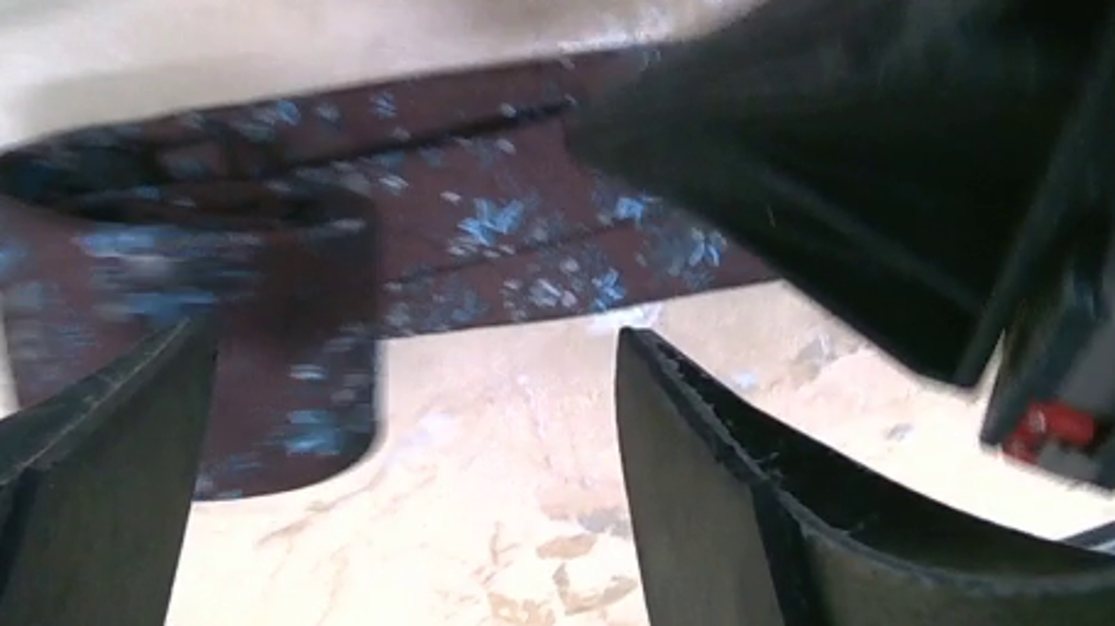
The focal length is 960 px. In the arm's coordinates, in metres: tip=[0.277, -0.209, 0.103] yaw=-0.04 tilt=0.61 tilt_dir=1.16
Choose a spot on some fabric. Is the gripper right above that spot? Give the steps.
Fabric: at (341, 221)
Spot straight below the gripper: (367, 258)
Offset right in the image ≈ -0.005 m
Offset up in the image ≈ 0.008 m
Image right, in the arm's axes = (cos(yaw), sin(yaw)) = (cos(-0.04), sin(-0.04)) = (0.999, -0.040)
Image up, in the arm's axes = (-sin(yaw), cos(yaw)) = (0.040, 0.999)
Move = offset right · image right + offset up · image up = -0.005 · (0.999, -0.040) + 0.008 · (0.040, 0.999) = (-0.005, 0.008) m
Goal = tip + move = (0.277, -0.209) + (-0.005, 0.008) = (0.272, -0.201) m
Length of the move = √((-0.005)² + 0.008²) = 0.009 m
Lined up (within 0.02 m)? 0.009 < 0.02, so yes
